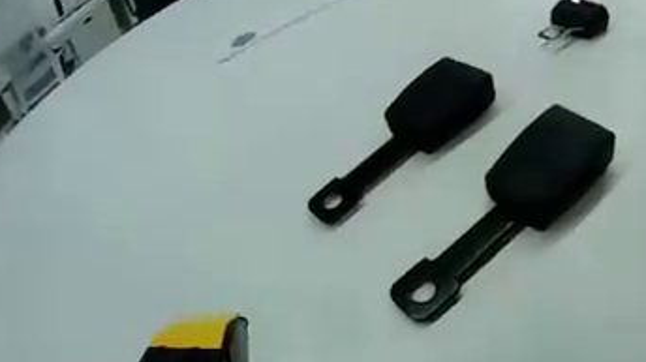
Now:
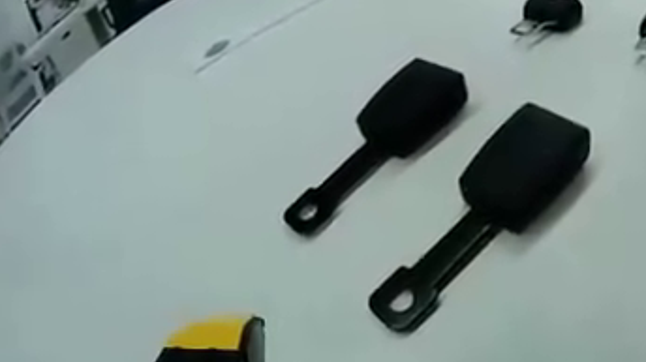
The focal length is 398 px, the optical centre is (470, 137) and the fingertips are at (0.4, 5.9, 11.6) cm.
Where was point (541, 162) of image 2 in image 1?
[566, 163]
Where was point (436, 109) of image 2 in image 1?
[464, 108]
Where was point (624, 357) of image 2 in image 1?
[641, 355]
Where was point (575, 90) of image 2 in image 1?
[600, 95]
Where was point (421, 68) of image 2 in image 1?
[450, 67]
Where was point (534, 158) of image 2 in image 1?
[559, 159]
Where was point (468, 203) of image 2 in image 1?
[493, 199]
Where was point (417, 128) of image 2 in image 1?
[444, 125]
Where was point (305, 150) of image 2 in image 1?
[330, 142]
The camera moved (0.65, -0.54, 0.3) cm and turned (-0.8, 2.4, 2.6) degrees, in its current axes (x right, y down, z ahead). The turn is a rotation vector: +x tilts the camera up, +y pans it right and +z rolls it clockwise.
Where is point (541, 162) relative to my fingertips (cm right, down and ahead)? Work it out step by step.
Match in image 1: (566, 163)
Lens distortion: small
With the camera's turn undone = (566, 163) rotated by (0.8, -2.4, -2.6) degrees = (549, 153)
Shift in y = 153 - 162 = -9 px, too small to triangulate
Depth ≈ 22.1 cm
Right of the camera = (x - centre x) × depth / focal length = (541 - 470) × 22.1 / 398 = 3.9 cm
Down from the camera = (y - centre y) × depth / focal length = (162 - 137) × 22.1 / 398 = 1.4 cm
From the fingertips = (right, down, depth) - fingertips = (3.9, 1.4, 22.1) - (0.4, 5.9, 11.6) = (3.5, -4.5, 10.5) cm
Between the fingers? no
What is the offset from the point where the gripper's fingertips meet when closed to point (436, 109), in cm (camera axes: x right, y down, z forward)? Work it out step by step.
Match in image 1: (464, 108)
Lens distortion: small
With the camera's turn undone = (464, 108) rotated by (0.8, -2.4, -2.6) degrees = (446, 103)
Shift in x = 446 - 436 = 10 px
Pixels from centre = 446 - 470 = -24 px
Depth = (focal length × move right - pixels from centre × move ahead) / shift = (398 × 0.65 - (-24) × 0.3) / 10 = (258.7 - (-7.2)) / 10 = 265.9 / 10 = 26.6 cm
Right of the camera = (x - centre x) × depth / focal length = (436 - 470) × 26.6 / 398 = -2.3 cm
Down from the camera = (y - centre y) × depth / focal length = (109 - 137) × 26.6 / 398 = -1.9 cm
From the fingertips = (right, down, depth) - fingertips = (-2.3, -1.9, 26.6) - (0.4, 5.9, 11.6) = (-2.7, -7.8, 15.0) cm
Between the fingers? no
